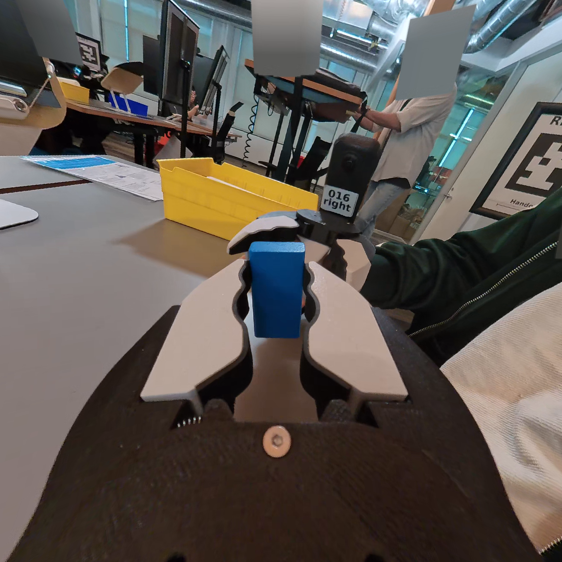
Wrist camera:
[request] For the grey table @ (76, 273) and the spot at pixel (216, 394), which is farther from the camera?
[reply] the grey table @ (76, 273)
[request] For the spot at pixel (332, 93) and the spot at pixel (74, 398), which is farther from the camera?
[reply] the spot at pixel (332, 93)
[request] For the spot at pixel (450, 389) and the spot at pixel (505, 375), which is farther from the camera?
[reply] the spot at pixel (505, 375)
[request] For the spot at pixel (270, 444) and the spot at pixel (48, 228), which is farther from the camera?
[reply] the spot at pixel (48, 228)
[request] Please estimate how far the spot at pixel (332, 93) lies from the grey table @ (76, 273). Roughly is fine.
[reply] 67 inches
